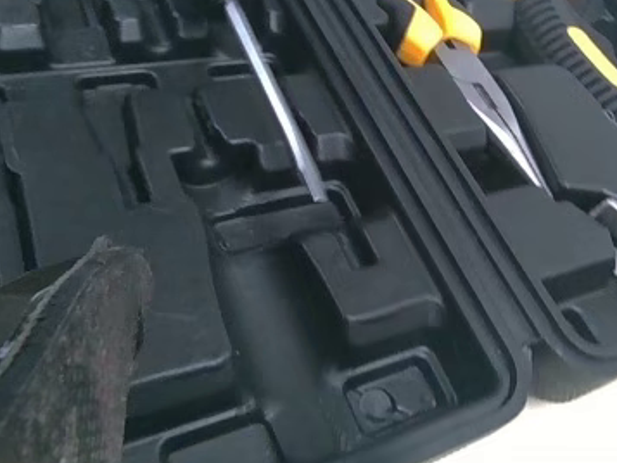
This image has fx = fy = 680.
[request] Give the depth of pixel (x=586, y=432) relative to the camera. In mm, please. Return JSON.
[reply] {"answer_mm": 180}
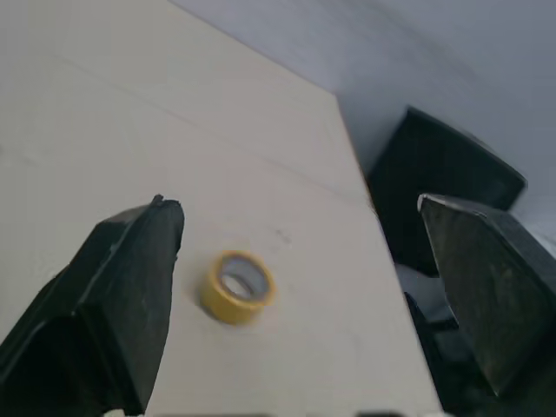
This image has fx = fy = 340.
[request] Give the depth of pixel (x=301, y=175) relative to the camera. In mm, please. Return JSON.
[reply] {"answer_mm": 403}
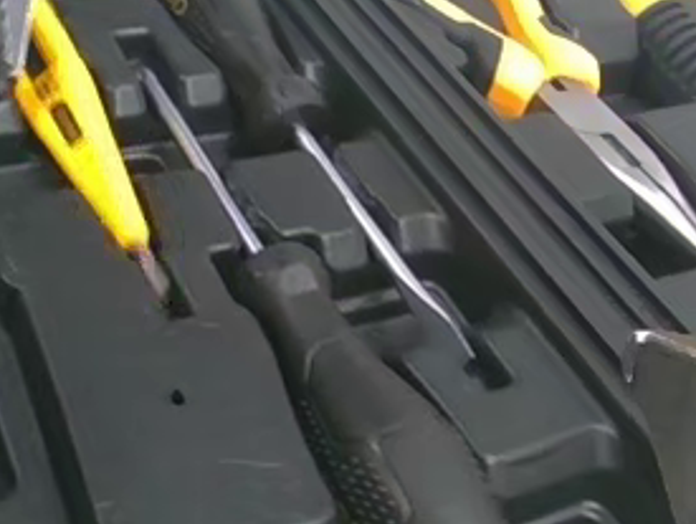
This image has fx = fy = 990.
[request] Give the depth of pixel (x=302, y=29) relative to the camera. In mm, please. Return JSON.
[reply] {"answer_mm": 263}
